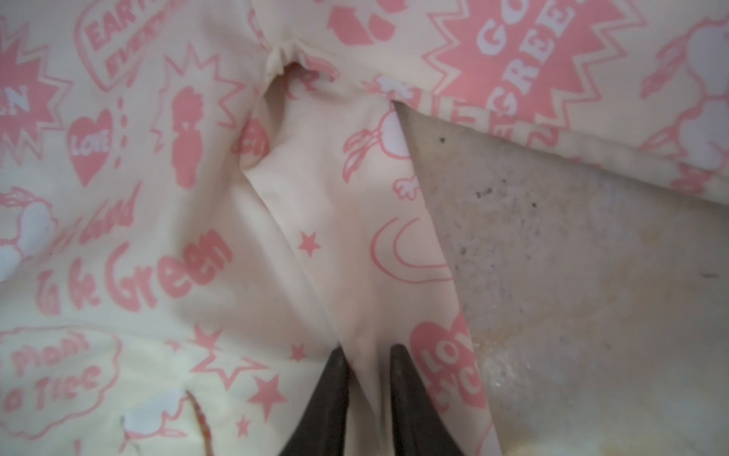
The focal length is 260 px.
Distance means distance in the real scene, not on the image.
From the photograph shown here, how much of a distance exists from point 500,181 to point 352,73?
64 millimetres

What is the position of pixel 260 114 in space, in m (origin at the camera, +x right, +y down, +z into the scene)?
(-0.038, -0.037, 0.093)

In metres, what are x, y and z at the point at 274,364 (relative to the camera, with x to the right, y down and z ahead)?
(-0.032, 0.046, 0.089)

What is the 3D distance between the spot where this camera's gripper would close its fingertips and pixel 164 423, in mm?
80

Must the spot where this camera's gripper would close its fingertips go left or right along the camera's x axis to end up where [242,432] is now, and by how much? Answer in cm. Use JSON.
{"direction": "left", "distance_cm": 4.6}

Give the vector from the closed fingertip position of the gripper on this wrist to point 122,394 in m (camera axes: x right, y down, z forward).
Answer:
(-0.093, 0.009, 0.001)

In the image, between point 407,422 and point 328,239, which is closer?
point 407,422

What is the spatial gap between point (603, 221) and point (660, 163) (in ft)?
0.07

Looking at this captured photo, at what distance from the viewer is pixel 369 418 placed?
0.282ft

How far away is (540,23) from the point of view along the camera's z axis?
0.264 ft

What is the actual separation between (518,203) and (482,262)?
24mm

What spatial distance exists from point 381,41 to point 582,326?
11.5 centimetres

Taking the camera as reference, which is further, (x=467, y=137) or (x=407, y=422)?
(x=467, y=137)

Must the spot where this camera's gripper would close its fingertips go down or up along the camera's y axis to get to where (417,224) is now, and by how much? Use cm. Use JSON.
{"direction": "up", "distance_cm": 5.1}

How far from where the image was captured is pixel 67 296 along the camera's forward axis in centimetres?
7.8

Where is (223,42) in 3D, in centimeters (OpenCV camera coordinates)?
(-4.7, -5.6, 8.4)

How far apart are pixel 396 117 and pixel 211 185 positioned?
67mm

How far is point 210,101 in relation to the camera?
8.1 centimetres

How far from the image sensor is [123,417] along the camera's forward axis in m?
0.10

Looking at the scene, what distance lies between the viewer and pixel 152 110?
0.09m

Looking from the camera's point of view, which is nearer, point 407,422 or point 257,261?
point 407,422

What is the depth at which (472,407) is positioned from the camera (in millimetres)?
84

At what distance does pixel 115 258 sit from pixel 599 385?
0.16 meters

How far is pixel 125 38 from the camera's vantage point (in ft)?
0.31

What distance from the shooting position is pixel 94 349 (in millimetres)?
92
